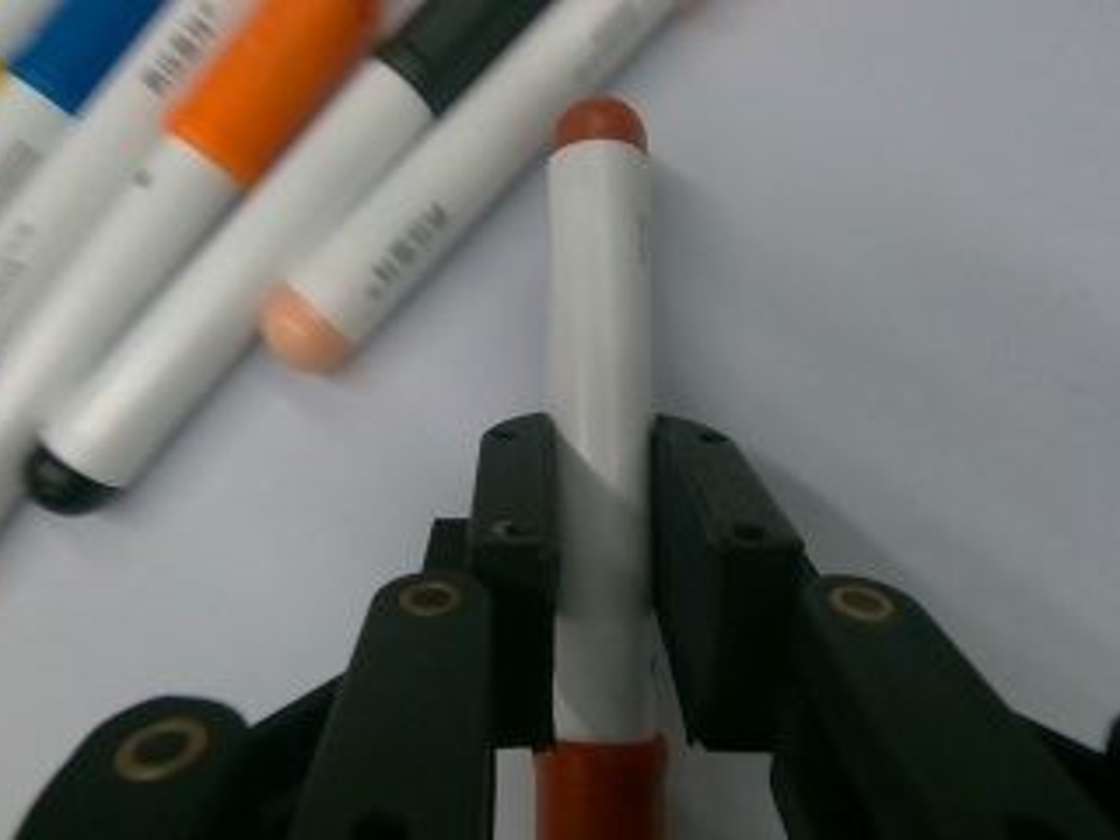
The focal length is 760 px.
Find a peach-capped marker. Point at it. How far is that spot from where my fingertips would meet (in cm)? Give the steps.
Where the fingertips would meet: at (584, 464), depth ≈ 11.2 cm
Peach-capped marker: at (351, 281), depth ≈ 12.0 cm
Forward = object depth − fingertip depth = 12.0 − 11.2 = 0.8 cm
Right of the fingertips ≈ -3.6 cm
Down from the fingertips ≈ -2.8 cm
Straight-line distance = √(forward² + right² + down²) = √(0.8² + (-3.6)² + (-2.8)²) = 4.6 cm
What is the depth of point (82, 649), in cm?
12.7
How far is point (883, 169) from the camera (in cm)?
12.8
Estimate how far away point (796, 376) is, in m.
0.123
